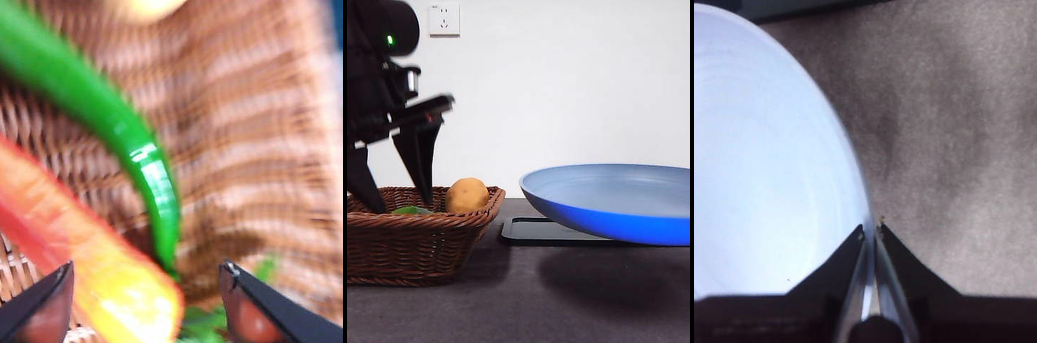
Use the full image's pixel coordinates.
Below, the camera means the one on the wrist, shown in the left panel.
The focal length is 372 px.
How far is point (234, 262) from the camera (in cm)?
20.3
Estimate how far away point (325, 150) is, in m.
0.158
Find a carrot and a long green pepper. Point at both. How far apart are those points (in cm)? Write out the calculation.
Carrot: pixel (34, 206), depth ≈ 14.5 cm
Long green pepper: pixel (100, 114), depth ≈ 15.5 cm
Offset in the image plane ≈ 4.5 cm
Depth offset = 15.5 - 14.5 = 1.0 cm
Straight-line distance = √(offset in the image plane² + depth offset²) = √(4.5² + 1.0²) = 4.6 cm
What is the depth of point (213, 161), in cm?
19.8
